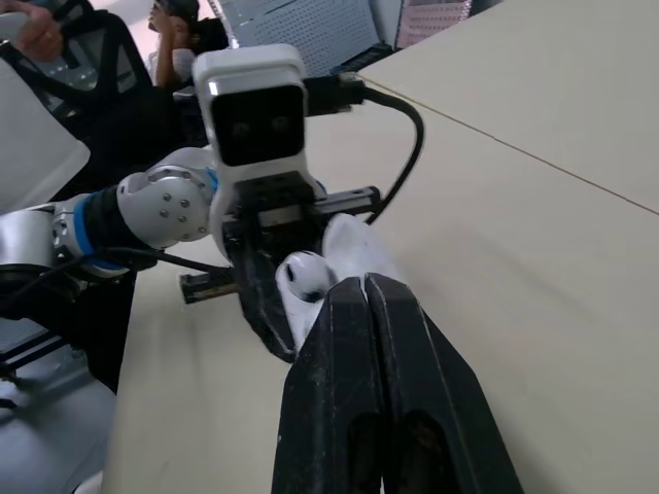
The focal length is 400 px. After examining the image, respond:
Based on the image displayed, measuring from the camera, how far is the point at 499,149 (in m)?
0.384

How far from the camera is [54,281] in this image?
290mm

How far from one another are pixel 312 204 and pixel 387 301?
12.7cm

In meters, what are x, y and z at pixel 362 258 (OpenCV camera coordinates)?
(0.010, 0.003, 0.121)

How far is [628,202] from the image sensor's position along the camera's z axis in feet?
0.921

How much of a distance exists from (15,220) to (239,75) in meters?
0.243

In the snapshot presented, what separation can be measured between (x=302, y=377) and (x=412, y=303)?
0.026 metres

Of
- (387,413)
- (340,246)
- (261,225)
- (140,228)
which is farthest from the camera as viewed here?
(140,228)

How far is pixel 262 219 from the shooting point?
0.188 meters

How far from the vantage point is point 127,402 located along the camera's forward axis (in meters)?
0.317

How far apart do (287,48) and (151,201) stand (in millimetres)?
151

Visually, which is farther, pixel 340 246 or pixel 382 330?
pixel 340 246

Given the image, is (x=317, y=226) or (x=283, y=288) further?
(x=317, y=226)

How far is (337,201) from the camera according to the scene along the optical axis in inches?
8.03

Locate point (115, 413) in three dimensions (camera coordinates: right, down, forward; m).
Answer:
(-0.171, 0.132, 0.313)

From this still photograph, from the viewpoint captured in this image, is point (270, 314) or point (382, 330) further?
point (270, 314)

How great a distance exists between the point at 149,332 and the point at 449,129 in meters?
0.378

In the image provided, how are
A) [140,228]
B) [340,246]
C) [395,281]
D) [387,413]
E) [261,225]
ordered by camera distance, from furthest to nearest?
[140,228]
[261,225]
[340,246]
[395,281]
[387,413]

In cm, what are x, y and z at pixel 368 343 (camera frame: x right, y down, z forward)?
(0.6, 1.6, 6.7)

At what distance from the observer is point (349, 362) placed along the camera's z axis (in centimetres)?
6.3

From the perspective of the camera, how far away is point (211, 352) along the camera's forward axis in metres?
0.320

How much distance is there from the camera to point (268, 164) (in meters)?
0.189

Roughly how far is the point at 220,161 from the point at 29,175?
0.658 meters
